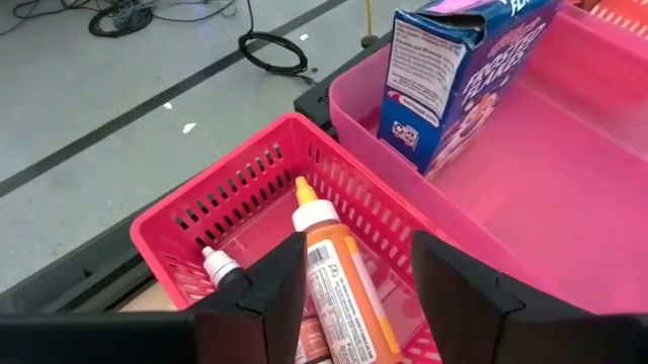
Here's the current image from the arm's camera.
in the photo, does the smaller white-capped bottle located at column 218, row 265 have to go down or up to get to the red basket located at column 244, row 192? up
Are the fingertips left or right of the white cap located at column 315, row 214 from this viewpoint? right
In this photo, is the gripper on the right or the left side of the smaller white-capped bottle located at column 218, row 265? right
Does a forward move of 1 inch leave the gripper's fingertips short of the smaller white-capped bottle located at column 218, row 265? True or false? true
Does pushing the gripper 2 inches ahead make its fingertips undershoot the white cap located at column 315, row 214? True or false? true
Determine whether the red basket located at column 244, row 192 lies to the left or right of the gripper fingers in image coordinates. left
